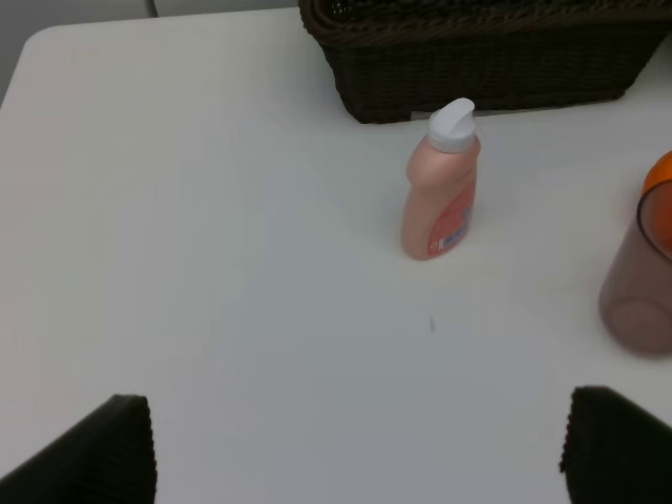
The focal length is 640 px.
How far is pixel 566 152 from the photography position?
0.534 m

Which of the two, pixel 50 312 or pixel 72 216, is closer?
pixel 50 312

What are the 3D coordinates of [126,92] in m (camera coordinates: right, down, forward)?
(-0.202, -0.151, 0.625)

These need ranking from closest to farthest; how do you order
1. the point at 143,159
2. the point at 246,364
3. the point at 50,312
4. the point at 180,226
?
1. the point at 246,364
2. the point at 50,312
3. the point at 180,226
4. the point at 143,159

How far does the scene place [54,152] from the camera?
57.8cm

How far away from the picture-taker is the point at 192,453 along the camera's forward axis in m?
0.400

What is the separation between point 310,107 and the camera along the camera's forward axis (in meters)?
0.594

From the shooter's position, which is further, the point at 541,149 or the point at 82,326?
the point at 541,149

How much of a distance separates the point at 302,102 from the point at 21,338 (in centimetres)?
31.2

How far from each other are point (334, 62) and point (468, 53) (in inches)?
4.14

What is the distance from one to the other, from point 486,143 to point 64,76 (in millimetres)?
422

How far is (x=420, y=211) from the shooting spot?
43.4 centimetres

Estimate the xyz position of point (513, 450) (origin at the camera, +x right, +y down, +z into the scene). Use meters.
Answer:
(0.108, 0.121, 0.386)

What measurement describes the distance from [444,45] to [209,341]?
0.281 metres

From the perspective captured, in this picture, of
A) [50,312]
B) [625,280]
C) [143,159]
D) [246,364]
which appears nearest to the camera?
[625,280]

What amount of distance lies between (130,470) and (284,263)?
37.8 cm

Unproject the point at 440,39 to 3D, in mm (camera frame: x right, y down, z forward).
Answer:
(79, -157, 481)

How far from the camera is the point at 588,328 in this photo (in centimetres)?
43.3

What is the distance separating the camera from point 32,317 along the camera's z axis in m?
0.471

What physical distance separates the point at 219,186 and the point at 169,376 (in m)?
0.176

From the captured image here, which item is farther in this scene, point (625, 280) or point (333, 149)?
point (333, 149)

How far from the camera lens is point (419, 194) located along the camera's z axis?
0.423 metres

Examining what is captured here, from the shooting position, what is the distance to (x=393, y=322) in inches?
17.56
